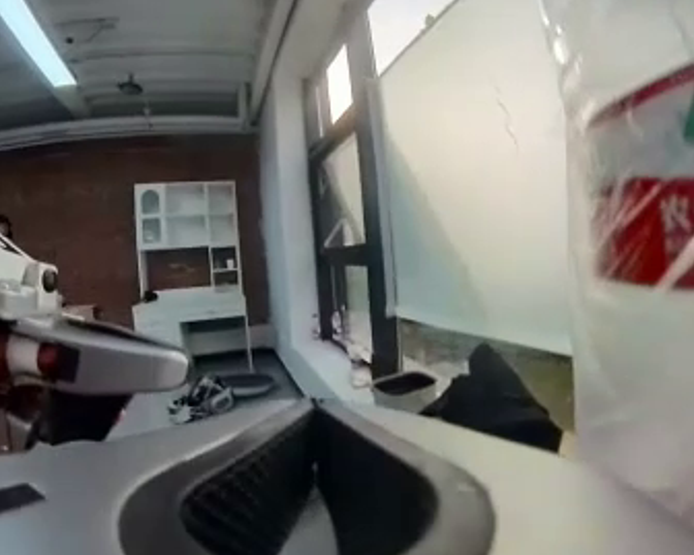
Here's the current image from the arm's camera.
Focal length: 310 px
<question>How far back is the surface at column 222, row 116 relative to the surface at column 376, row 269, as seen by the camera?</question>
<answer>approx. 1.19 m</answer>
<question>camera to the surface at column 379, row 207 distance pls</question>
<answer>approx. 1.60 m</answer>
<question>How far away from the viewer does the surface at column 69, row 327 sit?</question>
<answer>approx. 0.16 m</answer>
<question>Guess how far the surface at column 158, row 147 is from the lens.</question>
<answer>approx. 2.87 m</answer>
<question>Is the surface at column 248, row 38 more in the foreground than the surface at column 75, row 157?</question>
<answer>yes</answer>
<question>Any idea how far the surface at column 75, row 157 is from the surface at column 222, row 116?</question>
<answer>approx. 1.72 m</answer>
